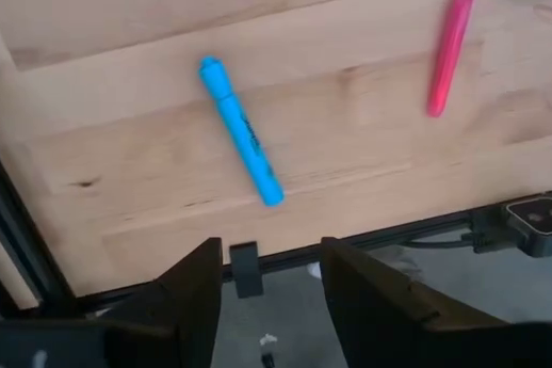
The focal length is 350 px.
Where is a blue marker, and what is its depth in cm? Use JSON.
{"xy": [212, 70], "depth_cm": 23.5}
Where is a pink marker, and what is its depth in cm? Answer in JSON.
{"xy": [454, 21], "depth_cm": 24.4}
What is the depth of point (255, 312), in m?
0.356
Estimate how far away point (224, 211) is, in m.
0.302
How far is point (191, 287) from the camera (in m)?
0.071
